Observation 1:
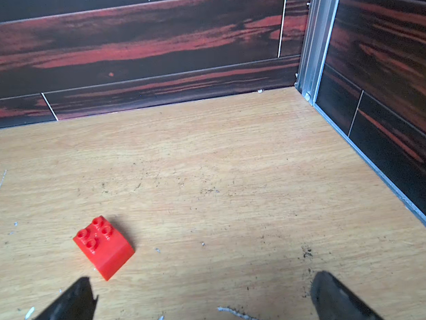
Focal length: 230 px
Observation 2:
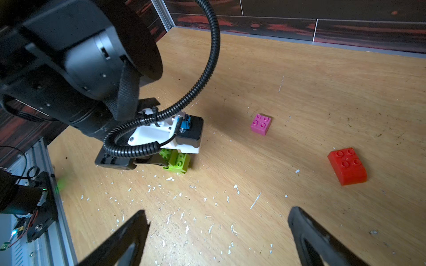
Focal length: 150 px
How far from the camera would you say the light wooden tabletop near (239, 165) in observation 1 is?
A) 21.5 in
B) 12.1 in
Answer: B
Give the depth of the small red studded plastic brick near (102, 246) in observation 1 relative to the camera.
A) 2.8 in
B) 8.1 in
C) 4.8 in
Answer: B
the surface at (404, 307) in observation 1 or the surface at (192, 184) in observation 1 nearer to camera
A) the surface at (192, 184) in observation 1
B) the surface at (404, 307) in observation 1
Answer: B
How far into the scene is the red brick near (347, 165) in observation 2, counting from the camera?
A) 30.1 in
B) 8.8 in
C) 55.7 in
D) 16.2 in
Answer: B
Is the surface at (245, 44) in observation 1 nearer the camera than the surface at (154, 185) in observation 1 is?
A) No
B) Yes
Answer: A
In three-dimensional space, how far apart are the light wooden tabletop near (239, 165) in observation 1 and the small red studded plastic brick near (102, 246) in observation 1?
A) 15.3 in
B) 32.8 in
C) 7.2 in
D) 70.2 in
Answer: C
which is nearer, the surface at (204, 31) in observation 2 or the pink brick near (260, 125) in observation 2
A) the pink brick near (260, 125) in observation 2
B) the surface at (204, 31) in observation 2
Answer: A
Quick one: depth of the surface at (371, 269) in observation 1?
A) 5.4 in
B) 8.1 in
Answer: B
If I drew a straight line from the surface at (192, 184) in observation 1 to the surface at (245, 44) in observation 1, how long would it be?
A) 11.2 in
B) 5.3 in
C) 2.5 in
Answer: A
